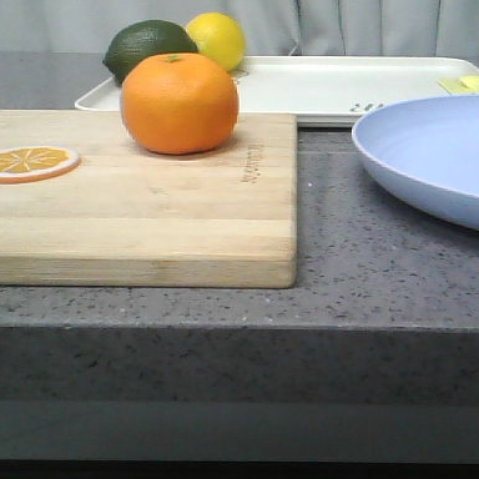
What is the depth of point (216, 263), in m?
0.26
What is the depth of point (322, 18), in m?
0.81
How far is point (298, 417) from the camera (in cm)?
28.6
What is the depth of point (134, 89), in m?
0.36
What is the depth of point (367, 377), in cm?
25.3
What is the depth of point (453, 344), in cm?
24.5
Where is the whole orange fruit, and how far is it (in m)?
(172, 104), 0.356 m
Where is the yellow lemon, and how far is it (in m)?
(217, 36), 0.641 m
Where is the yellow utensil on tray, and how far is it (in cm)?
(467, 84), 60.4 cm
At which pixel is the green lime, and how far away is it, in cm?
(136, 41), 58.5 cm
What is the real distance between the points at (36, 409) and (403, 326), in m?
0.17
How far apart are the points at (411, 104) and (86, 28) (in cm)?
55.9
